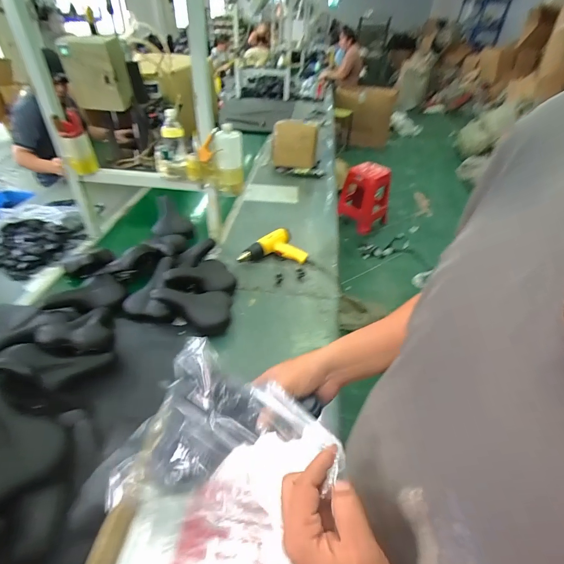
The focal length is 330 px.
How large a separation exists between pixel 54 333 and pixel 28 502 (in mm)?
404

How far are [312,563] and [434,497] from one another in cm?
11.2

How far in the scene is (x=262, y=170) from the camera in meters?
2.341

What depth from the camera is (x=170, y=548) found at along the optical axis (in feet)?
1.682

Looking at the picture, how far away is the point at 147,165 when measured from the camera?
207.6 cm

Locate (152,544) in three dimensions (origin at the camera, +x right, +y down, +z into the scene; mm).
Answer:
(-201, 404, 511)

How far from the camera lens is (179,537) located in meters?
0.522

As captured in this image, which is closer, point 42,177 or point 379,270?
point 42,177

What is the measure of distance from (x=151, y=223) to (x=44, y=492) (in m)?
1.875

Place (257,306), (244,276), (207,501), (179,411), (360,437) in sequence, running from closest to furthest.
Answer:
(360,437)
(179,411)
(207,501)
(257,306)
(244,276)

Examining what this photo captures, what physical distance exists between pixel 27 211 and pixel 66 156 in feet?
1.714

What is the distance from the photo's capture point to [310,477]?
30.7cm

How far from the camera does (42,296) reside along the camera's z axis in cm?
122.9

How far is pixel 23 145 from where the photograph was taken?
1839 mm

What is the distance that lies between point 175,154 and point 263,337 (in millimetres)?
731

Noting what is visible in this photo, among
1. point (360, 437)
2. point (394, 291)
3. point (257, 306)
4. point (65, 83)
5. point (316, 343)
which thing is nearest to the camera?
point (360, 437)

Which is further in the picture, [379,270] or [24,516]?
[379,270]

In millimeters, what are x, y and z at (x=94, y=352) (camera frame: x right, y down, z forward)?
(-506, 190, 887)

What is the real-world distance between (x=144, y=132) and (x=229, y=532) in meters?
2.137

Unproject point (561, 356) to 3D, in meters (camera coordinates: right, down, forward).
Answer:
(0.153, 0.041, 0.183)

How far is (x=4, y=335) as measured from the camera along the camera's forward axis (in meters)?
0.952

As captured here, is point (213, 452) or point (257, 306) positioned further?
point (257, 306)

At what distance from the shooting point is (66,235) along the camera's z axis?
1462mm
